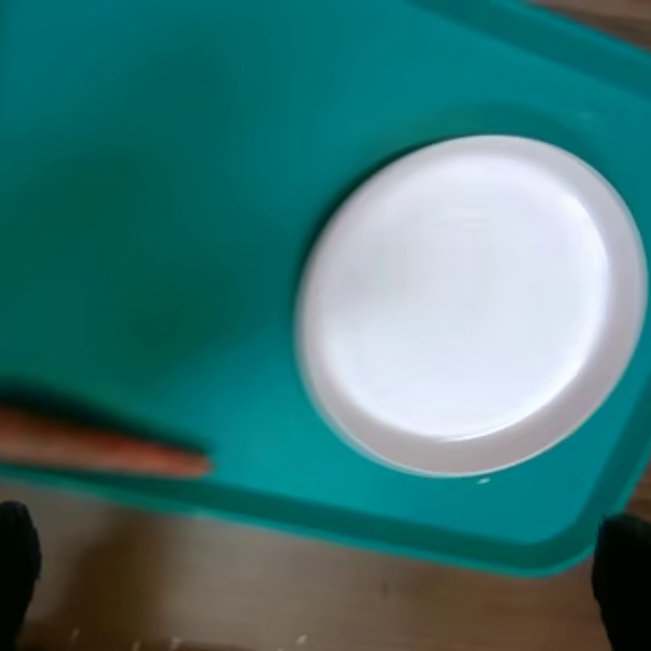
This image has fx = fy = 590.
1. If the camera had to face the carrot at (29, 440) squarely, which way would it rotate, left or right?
Left.
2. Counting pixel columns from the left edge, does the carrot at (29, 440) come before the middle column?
Yes.
